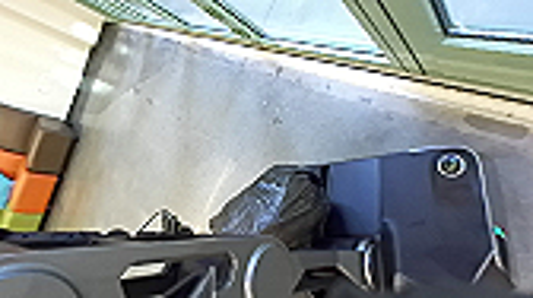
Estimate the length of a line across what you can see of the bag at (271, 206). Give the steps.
Physical size ~ 26.9 cm
Opposite edges: (226, 206), (328, 206)
Size in pixels = 328 - 226 = 102 px
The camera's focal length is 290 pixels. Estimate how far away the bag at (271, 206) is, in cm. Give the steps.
Depth = focal length * physical size / size in pixels = 290 * 26.9 / 102 = 76.5 cm
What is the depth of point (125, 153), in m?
2.547
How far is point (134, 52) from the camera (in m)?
2.953
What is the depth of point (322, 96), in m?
1.295
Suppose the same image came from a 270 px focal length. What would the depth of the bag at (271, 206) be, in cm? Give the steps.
Depth = focal length * physical size / size in pixels = 270 * 26.9 / 102 = 71.2 cm
